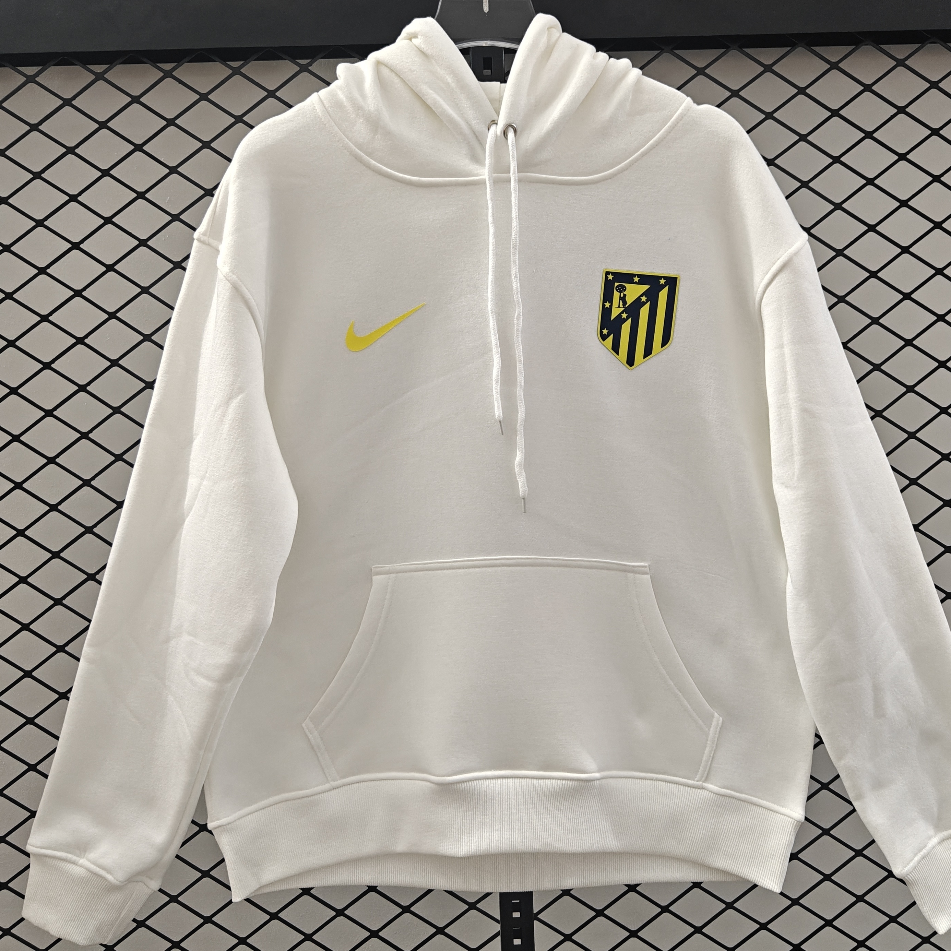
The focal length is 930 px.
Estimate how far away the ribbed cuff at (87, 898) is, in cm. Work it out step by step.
Edge pixels: (30, 855), (152, 891)
Physical size: about 10.8 cm
Size in pixels = sqrt((152 - 30)^2 + (891 - 855)^2) = 127 px
Distance from the camera = focal length * physical size / size in pixels = 930 * 10.8 / 127 = 79.1 cm
